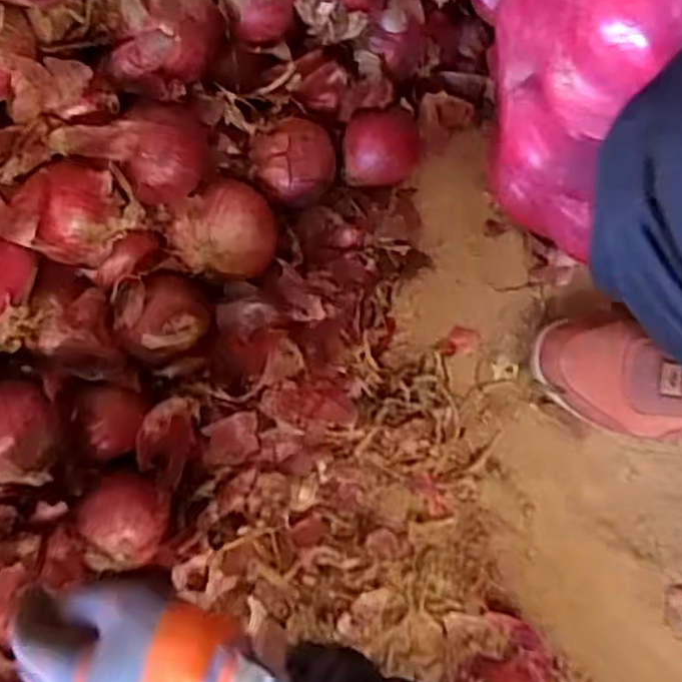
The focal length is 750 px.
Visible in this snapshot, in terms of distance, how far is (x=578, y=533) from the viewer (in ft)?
2.145

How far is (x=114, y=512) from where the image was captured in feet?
1.970

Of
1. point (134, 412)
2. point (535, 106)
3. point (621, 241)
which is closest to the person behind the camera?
point (621, 241)

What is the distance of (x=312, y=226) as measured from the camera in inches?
26.33

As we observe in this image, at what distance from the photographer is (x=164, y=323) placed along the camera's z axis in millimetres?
611

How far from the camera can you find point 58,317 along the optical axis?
600 mm

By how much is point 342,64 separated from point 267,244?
168 mm

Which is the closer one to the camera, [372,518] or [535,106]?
[535,106]

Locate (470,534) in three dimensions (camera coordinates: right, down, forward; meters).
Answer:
(0.112, 0.164, 0.656)

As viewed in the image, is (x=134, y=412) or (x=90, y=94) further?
(x=134, y=412)

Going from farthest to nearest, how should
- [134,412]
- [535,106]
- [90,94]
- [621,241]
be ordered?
[134,412], [90,94], [535,106], [621,241]

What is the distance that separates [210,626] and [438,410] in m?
0.299

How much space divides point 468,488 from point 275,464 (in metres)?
0.167

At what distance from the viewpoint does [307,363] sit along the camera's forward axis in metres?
0.663

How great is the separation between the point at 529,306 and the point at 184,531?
0.352 metres

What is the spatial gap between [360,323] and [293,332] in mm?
59

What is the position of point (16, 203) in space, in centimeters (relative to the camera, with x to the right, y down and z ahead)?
(-23.3, -10.0, 54.0)

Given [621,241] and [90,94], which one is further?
[90,94]

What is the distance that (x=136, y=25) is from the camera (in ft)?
1.793

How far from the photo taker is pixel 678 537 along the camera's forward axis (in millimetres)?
649

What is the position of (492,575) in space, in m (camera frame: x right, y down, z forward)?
(0.129, 0.197, 0.651)

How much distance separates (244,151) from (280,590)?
37.5 centimetres

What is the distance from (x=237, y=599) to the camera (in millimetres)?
651
